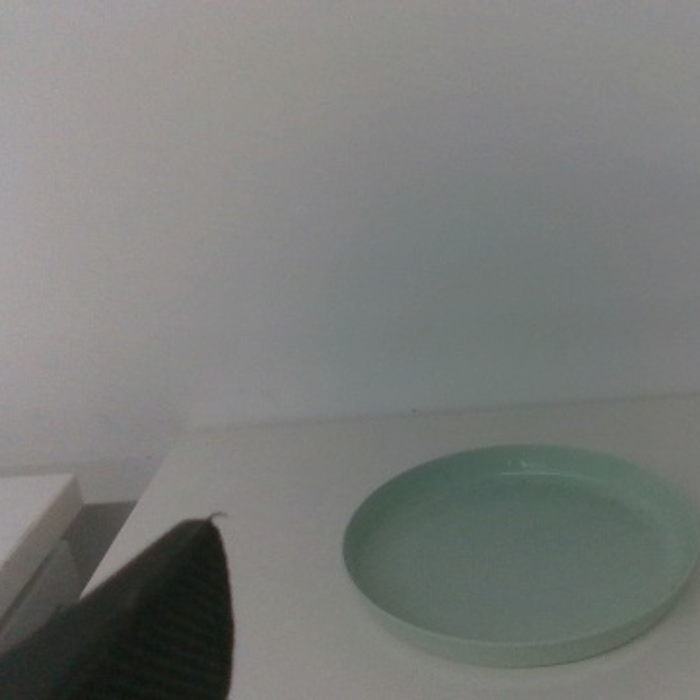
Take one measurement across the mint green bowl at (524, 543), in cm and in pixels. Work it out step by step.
True size ≈ 18.2 cm
Opposite edges: (345, 556), (697, 556)
Size in pixels = 697 − 345 = 352 px
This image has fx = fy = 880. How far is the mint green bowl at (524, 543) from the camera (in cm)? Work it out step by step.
Distance = focal length × true size ÷ size in pixels = 880 × 18.2 ÷ 352 = 45.5 cm
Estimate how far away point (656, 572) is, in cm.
44.6
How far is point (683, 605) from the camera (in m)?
0.423
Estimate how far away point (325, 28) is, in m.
0.549
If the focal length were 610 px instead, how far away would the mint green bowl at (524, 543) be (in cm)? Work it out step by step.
Distance = focal length × true size ÷ size in pixels = 610 × 18.2 ÷ 352 = 31.5 cm
